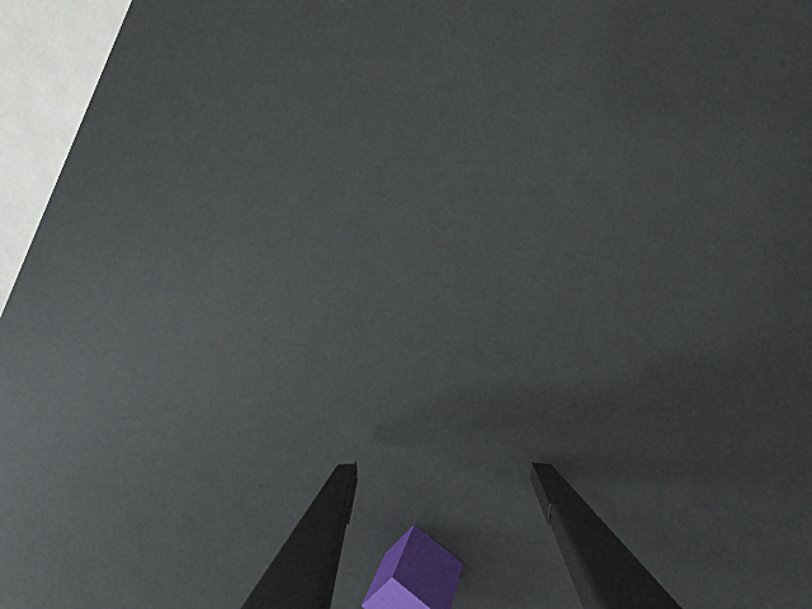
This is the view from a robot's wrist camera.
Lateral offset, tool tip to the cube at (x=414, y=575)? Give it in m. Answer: Probably 0.011m to the left.
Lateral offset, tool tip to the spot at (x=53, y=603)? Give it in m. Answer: Probably 0.317m to the left.
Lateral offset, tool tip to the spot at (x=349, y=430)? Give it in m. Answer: Probably 0.040m to the left.
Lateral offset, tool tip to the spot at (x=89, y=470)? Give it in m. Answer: Probably 0.220m to the left.
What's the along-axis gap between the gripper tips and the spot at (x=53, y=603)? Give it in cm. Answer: About 14.1cm, forward only.
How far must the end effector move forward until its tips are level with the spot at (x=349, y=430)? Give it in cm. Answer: Around 2.7cm forward.
